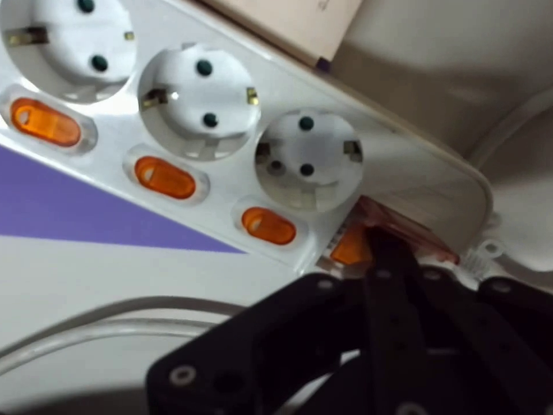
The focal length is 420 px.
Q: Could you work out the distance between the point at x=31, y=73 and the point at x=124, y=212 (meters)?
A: 0.079
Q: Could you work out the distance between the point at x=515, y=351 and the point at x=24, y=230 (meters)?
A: 0.215
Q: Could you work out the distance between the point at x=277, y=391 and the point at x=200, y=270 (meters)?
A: 0.127
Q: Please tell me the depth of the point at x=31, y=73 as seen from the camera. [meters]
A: 0.144
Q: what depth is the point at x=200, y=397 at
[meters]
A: 0.083
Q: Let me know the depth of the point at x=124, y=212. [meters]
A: 0.208
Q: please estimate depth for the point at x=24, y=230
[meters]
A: 0.214
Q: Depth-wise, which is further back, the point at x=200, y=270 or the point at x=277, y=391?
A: point at x=200, y=270
